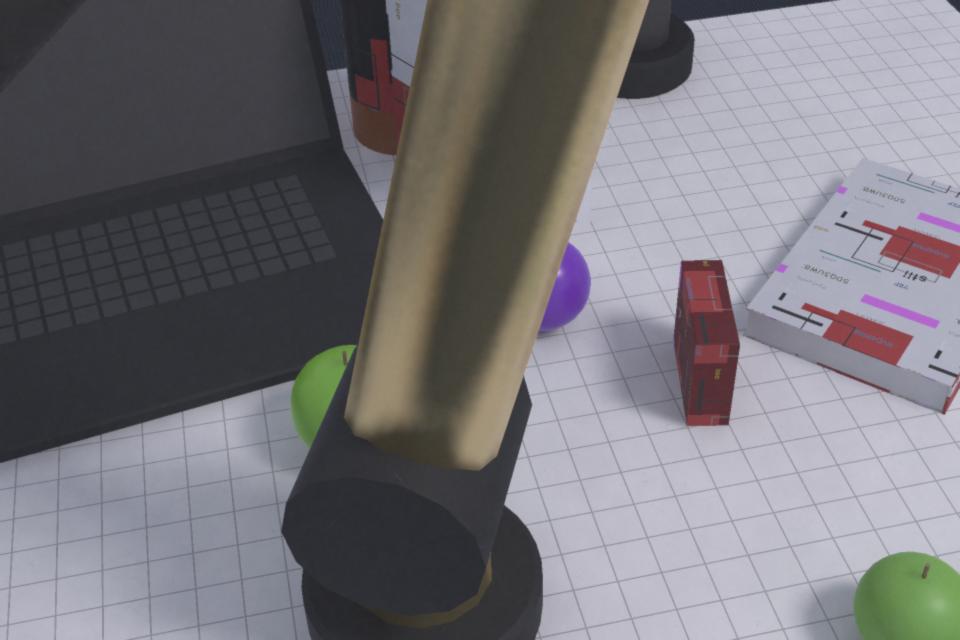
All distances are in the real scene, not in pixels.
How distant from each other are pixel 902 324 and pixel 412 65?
39.3 cm

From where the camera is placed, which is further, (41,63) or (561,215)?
(41,63)

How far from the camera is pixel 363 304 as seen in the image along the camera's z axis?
0.918m

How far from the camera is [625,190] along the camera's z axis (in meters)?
1.030

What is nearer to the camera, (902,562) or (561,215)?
(561,215)

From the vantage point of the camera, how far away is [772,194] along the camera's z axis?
1.021 metres

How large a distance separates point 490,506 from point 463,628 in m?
0.099

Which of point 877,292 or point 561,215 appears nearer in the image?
point 561,215

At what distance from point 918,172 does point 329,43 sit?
1.925 metres

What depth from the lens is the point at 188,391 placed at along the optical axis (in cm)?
85.8

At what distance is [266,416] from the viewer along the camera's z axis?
0.856 m

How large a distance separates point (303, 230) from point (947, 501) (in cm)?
48.6

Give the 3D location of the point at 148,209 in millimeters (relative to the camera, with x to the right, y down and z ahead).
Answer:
(-253, -84, 1008)

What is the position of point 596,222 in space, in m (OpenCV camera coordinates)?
(0.088, -0.074, 1.000)

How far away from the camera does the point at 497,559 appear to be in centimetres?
72.1

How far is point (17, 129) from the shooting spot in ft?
3.226

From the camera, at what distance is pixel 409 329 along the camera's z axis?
0.548 metres

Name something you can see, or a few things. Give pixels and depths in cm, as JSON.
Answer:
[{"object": "book", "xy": [874, 287], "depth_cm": 89.7}]
